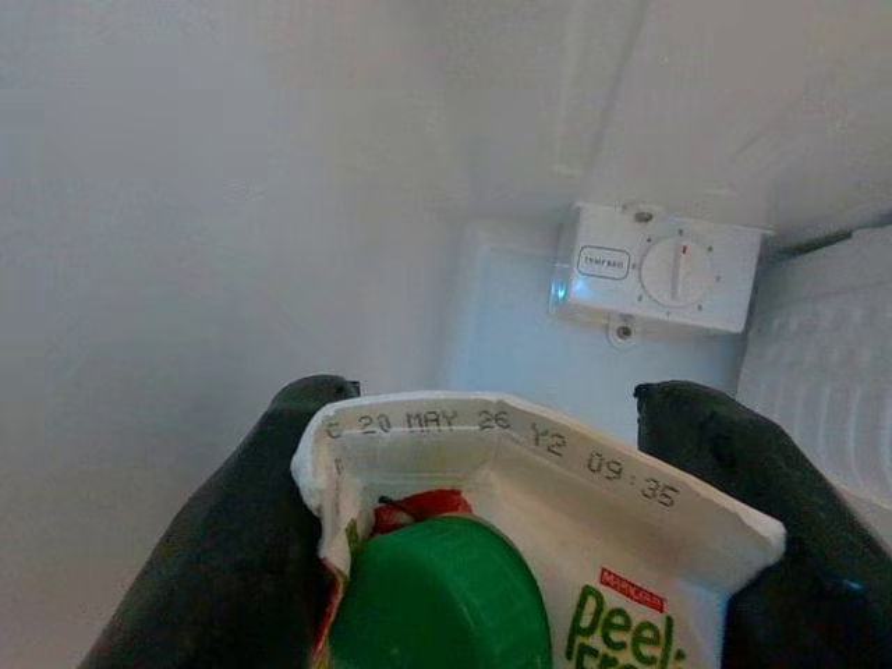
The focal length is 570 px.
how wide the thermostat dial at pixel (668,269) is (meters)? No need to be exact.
0.03 m

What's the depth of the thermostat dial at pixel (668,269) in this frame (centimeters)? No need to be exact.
26 cm

